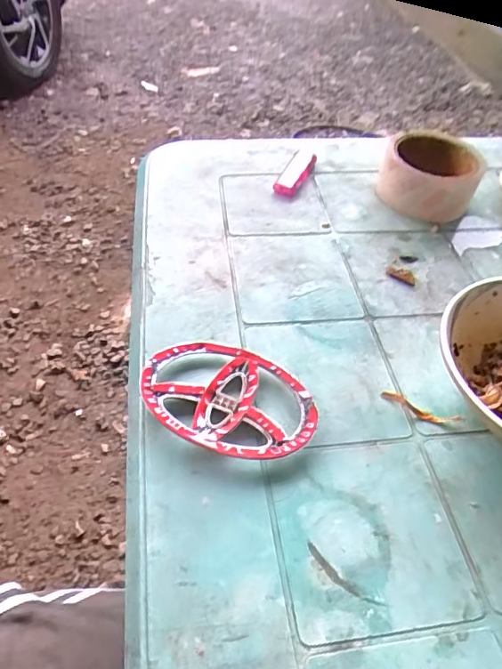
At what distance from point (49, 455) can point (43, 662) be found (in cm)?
71.2

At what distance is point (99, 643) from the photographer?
40.8cm

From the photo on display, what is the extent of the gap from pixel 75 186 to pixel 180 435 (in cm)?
162.2

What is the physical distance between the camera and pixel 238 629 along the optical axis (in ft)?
0.816

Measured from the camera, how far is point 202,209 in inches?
18.64

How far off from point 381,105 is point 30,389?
232.8 centimetres

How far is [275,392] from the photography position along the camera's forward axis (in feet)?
1.126

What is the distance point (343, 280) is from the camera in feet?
1.404

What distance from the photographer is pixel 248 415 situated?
32.0cm

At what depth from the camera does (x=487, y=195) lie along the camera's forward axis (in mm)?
542

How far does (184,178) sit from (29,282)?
100.5 cm

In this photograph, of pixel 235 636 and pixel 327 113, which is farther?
pixel 327 113

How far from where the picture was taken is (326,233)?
1.544ft

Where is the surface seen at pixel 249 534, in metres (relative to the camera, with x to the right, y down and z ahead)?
(-0.001, 0.111, 0.279)

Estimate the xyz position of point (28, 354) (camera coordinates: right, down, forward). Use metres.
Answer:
(-0.536, 0.048, 1.212)

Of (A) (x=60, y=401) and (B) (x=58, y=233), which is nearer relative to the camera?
(A) (x=60, y=401)

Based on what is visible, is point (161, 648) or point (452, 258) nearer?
point (161, 648)

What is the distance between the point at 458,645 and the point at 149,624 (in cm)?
15.5

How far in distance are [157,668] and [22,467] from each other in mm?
906

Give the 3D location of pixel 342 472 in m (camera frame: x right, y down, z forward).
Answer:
(0.056, 0.085, 0.309)

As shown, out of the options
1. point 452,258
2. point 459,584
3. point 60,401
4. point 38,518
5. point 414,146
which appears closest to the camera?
point 459,584

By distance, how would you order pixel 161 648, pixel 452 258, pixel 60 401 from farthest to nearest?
pixel 60 401 > pixel 452 258 > pixel 161 648

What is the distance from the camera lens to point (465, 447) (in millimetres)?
329
